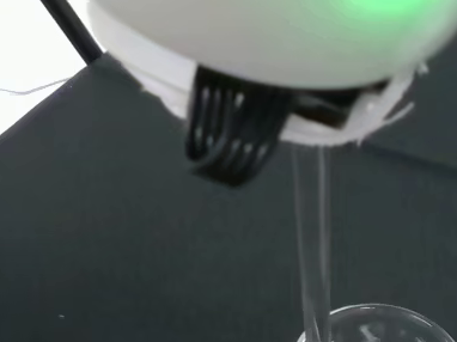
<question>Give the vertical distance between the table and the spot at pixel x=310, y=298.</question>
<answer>~0 millimetres</answer>
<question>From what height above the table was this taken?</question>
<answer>~329 millimetres</answer>
